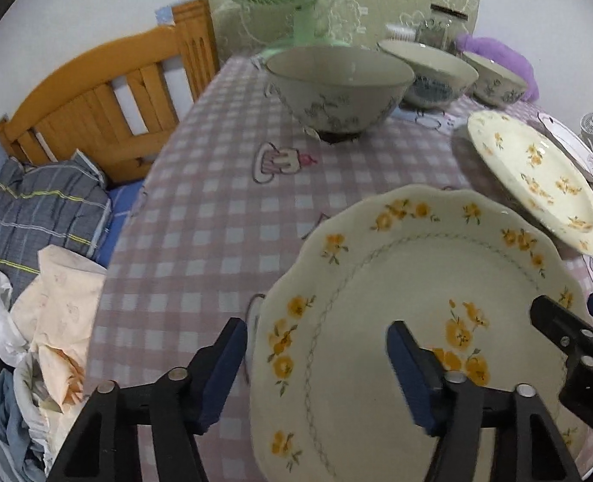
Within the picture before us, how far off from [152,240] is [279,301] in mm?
122

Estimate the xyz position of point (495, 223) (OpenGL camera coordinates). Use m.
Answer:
(0.128, 0.013, -0.135)

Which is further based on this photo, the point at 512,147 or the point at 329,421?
the point at 512,147

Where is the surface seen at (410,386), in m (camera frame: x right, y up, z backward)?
(0.038, -0.050, -0.074)

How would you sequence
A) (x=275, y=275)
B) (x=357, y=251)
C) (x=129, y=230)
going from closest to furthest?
(x=357, y=251) → (x=275, y=275) → (x=129, y=230)

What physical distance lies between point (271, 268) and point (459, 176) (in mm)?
184

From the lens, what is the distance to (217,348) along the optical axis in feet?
0.28

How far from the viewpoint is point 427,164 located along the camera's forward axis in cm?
20.8

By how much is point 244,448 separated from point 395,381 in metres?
0.09

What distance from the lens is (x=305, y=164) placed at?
20.9 centimetres

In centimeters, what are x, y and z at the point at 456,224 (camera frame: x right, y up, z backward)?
(9.9, 1.2, -14.2)

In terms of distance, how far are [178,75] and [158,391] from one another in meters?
0.64

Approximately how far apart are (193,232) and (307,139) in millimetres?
130

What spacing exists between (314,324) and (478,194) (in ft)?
0.43

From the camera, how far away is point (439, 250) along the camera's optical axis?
0.464ft

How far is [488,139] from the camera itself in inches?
7.38

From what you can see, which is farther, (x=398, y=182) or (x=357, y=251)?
(x=398, y=182)

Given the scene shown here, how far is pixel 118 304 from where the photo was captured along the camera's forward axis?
0.15 metres

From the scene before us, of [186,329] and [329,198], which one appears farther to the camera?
[329,198]

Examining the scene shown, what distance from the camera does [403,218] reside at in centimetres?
14.2

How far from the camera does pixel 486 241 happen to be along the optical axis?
13.8 centimetres

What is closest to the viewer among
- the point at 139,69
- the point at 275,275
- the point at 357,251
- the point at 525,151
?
the point at 357,251

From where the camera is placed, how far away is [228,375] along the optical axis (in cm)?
8.5
